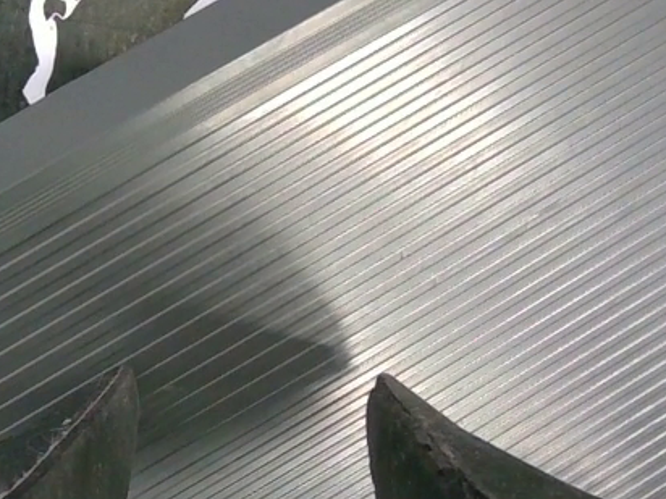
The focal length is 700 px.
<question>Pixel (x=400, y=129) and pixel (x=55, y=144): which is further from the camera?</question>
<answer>pixel (x=400, y=129)</answer>
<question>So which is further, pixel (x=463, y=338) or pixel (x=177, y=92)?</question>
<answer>pixel (x=463, y=338)</answer>
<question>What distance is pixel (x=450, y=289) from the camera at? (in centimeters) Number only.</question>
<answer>16.2</answer>
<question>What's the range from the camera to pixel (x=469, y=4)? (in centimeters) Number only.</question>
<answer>14.8</answer>
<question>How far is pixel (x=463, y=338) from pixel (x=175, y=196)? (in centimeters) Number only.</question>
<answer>7.4</answer>
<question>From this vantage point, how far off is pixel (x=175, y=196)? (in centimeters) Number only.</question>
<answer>13.8</answer>
